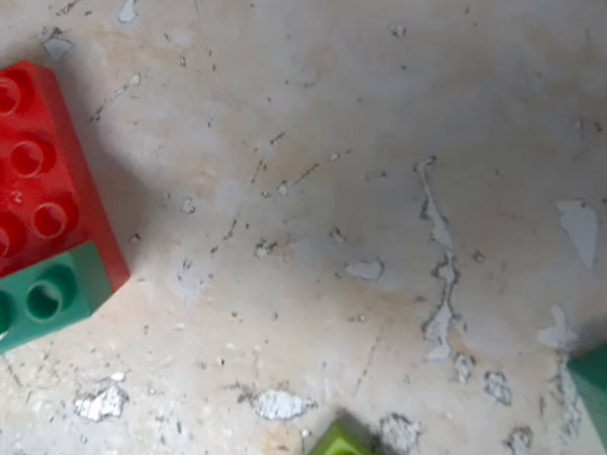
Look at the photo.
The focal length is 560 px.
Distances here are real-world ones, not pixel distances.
Operator: how far apart the spot at pixel column 320, row 20 and the spot at pixel column 409, row 252
Robot: about 6.8 cm
Operator: Which has the larger distance to the camera, the spot at pixel column 604, row 262 or the spot at pixel column 55, row 185?
Robot: the spot at pixel column 604, row 262
Operator: What is the distance between the camera and the spot at pixel column 549, row 20?
Robot: about 16.9 cm
